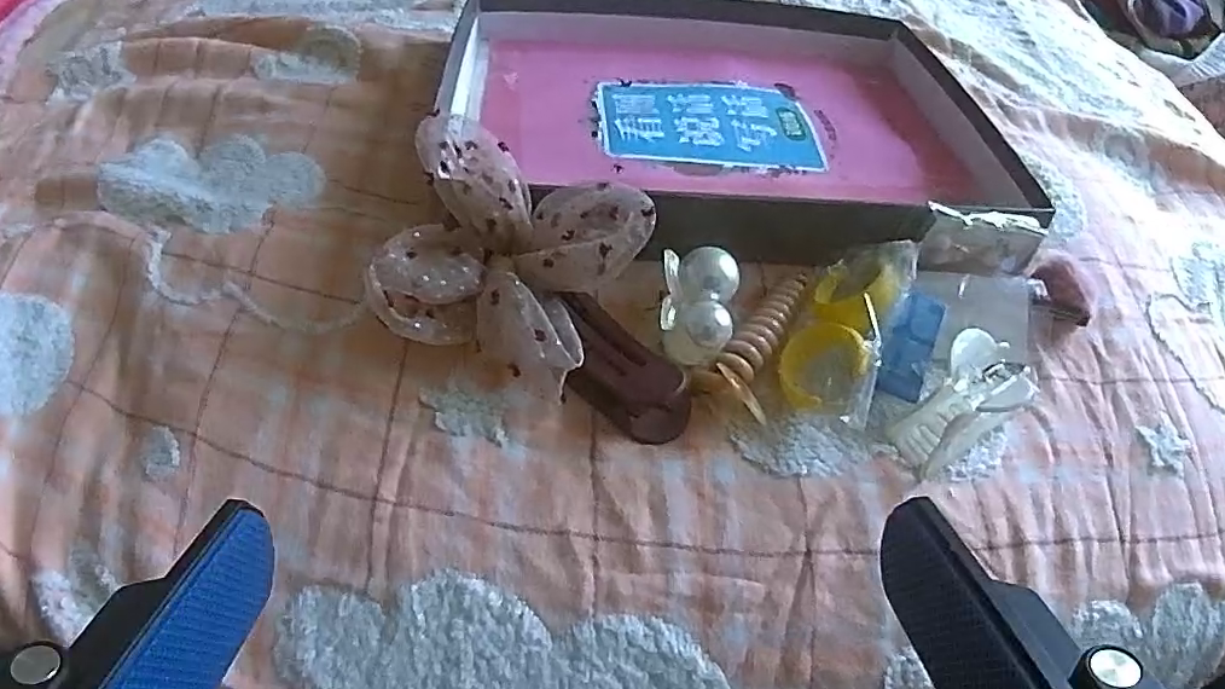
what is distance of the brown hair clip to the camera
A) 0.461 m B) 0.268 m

B)

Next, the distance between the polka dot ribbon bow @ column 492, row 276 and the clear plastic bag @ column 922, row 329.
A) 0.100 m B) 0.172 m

B)

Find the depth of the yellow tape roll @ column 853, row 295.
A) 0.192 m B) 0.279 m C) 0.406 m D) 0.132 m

B)

